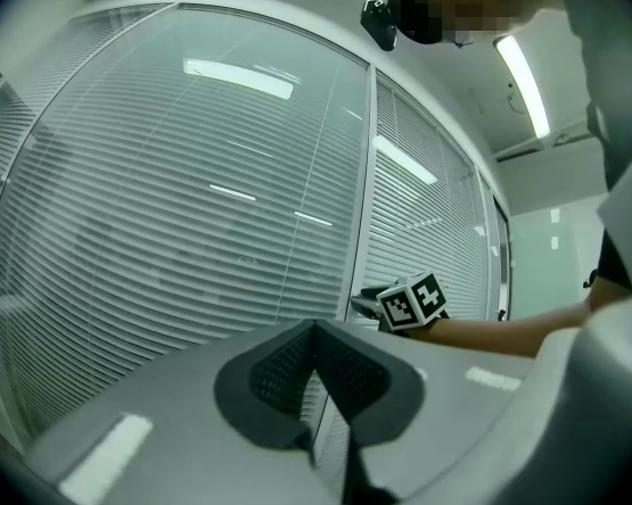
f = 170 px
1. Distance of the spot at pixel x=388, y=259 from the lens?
about 20.1 inches
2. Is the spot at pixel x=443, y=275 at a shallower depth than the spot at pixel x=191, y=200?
no
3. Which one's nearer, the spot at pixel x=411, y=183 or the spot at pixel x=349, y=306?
the spot at pixel x=349, y=306
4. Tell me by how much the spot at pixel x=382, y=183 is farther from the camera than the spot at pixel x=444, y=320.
about 12.1 inches
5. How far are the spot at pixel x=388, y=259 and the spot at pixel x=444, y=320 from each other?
about 11.8 inches
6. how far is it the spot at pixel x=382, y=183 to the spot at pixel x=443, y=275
about 18.6 inches
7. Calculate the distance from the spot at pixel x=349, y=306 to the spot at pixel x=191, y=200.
about 16.9 inches
